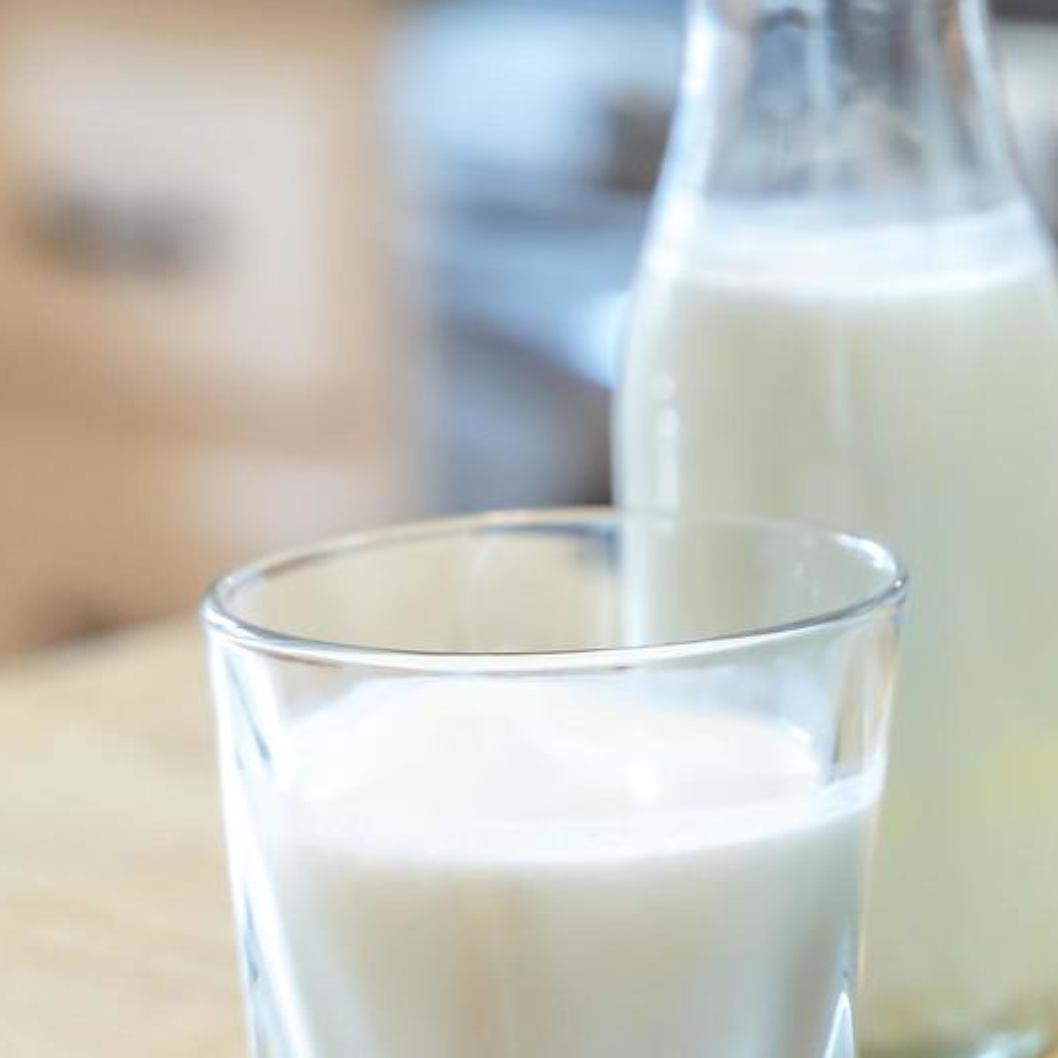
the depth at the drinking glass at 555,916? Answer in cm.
72.1 centimetres or so.
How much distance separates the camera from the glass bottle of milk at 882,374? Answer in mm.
The glass bottle of milk at 882,374 sits about 825 millimetres away.
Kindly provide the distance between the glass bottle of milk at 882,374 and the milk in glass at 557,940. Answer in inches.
roughly 5.2 inches
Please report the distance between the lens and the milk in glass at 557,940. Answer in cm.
It's roughly 72.2 centimetres from the lens.
